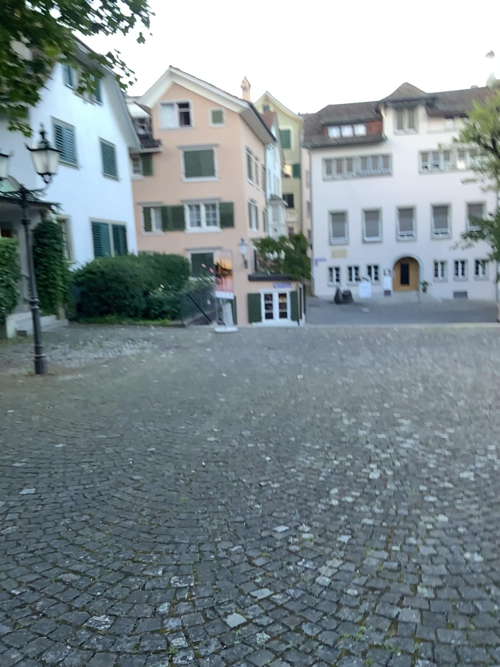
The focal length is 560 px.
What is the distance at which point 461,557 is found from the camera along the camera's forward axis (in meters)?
2.73

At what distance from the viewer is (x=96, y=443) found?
16.0ft

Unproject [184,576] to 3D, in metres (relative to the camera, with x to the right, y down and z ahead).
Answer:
(-0.30, 1.17, 2.62)

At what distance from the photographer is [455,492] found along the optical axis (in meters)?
3.58

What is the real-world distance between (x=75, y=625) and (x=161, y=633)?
36 cm

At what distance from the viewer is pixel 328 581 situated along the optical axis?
2.52m

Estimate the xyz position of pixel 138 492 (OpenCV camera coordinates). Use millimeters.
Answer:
(-740, 1110, 3723)

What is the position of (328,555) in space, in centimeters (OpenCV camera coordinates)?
(39, 113, 276)

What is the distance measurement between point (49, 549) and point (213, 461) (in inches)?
63.5

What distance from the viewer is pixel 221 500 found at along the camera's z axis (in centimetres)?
354

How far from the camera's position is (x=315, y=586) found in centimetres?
248

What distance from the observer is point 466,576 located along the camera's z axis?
8.38 ft

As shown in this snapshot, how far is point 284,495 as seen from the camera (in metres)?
3.59

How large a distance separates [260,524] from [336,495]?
63 cm

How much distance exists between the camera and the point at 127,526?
3199mm
